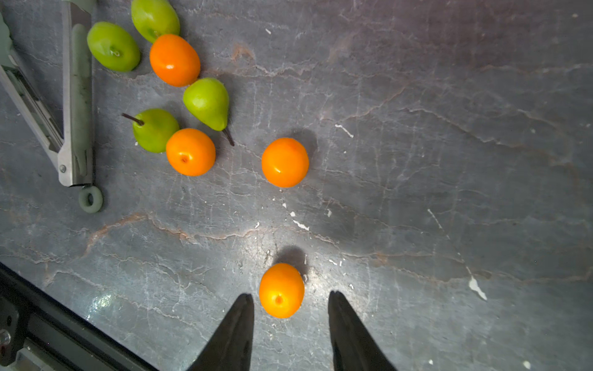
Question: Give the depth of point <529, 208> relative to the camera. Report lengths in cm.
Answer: Close to 13.4 cm.

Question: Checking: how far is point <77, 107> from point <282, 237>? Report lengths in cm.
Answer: ~20.0 cm

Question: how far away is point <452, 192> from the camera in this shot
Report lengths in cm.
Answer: 14.1 cm or so.

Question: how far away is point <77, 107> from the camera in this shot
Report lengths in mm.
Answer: I'd say 174 mm.

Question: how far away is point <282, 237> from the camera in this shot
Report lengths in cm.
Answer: 16.4 cm, roughly.

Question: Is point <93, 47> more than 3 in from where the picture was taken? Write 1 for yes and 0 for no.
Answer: 1

